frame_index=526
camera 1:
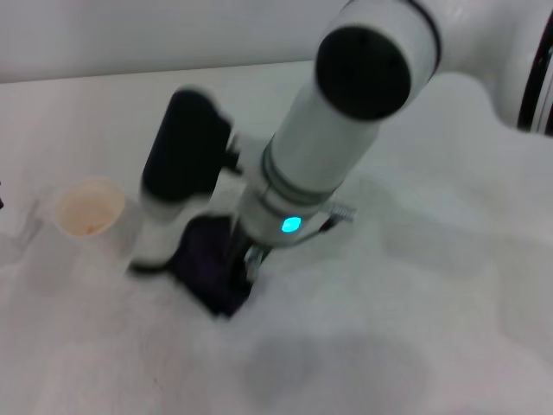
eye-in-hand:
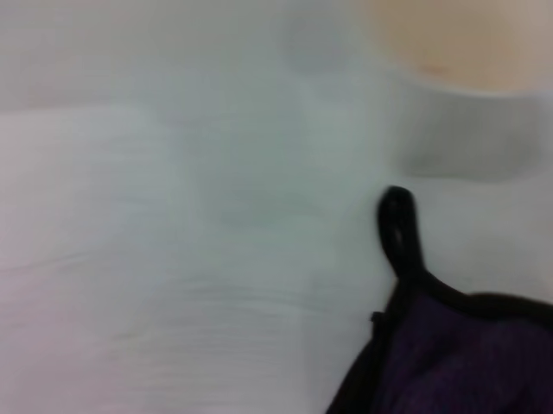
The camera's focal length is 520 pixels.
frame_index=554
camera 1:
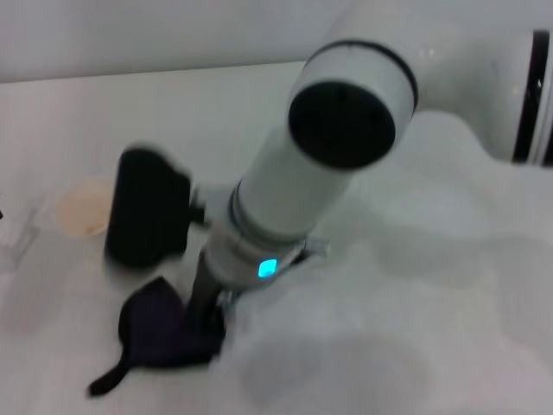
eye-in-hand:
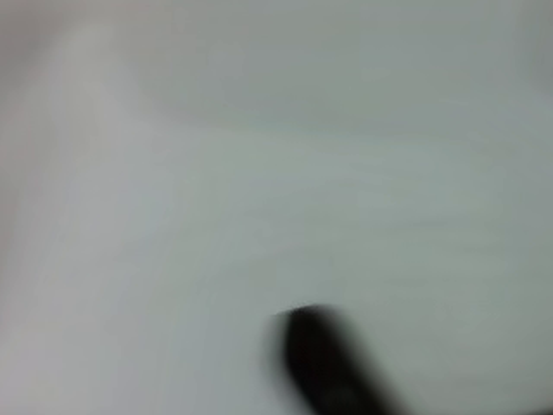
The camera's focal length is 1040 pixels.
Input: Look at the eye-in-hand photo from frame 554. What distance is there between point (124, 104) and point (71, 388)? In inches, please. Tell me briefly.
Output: Estimated: 3 inches.
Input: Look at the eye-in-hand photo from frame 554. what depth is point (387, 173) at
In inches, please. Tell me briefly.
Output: About 10 inches from the camera.
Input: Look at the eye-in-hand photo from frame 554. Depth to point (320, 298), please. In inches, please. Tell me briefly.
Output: Roughly 10 inches.
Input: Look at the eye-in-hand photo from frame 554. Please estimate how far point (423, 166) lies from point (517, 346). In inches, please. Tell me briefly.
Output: Estimated: 2 inches.
